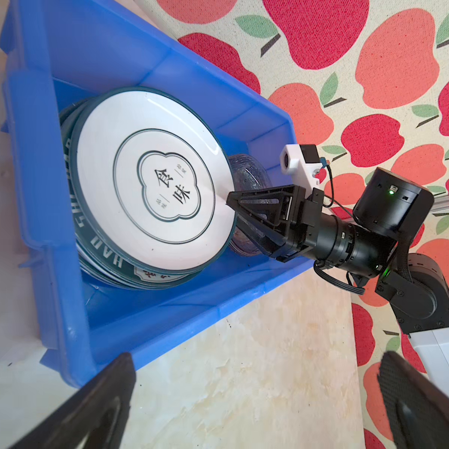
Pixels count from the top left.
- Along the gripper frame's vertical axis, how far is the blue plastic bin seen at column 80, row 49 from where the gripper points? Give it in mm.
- 113 millimetres up
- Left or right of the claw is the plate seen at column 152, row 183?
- left
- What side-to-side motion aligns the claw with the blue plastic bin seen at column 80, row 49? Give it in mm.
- 141 millimetres to the left
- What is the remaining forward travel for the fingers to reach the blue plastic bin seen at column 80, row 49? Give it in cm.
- roughly 18.1 centimetres
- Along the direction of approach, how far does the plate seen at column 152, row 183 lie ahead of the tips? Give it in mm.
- roughly 185 millimetres
